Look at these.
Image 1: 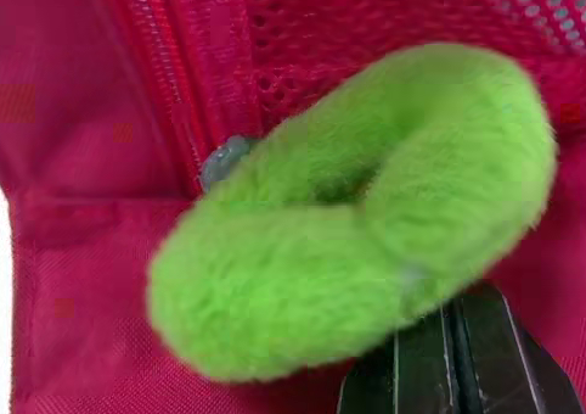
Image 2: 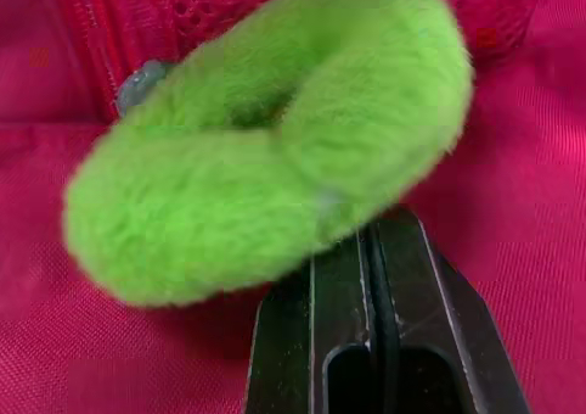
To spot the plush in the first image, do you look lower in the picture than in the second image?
yes
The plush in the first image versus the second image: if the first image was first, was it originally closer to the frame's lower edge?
yes
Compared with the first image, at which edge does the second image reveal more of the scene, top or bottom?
bottom
